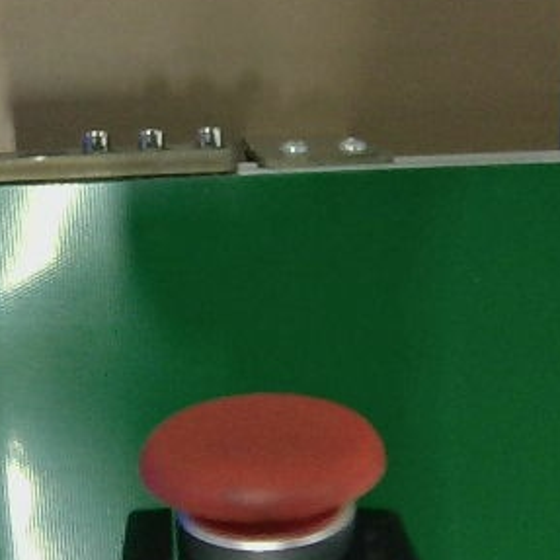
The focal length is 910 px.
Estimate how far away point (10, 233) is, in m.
0.24
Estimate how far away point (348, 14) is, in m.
0.29
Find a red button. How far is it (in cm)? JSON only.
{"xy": [254, 465], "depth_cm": 14.2}
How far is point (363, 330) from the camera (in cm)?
24.7
